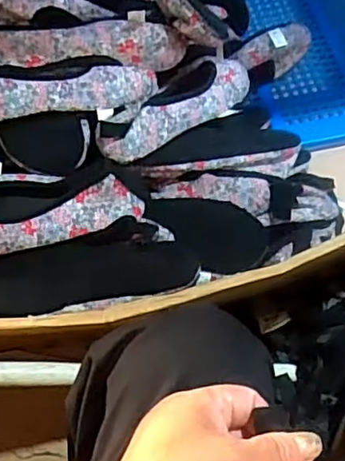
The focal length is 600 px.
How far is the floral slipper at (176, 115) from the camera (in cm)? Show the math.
Opposite edges: (102, 152), (246, 69)
Physical size across the line of sight ≈ 21.5 cm
Apparent size = √((246 - 102)² + (152 - 69)²) = 166 px
Distance from the camera = focal length × physical size / apparent size = 600 × 21.5 / 166 = 77.7 cm
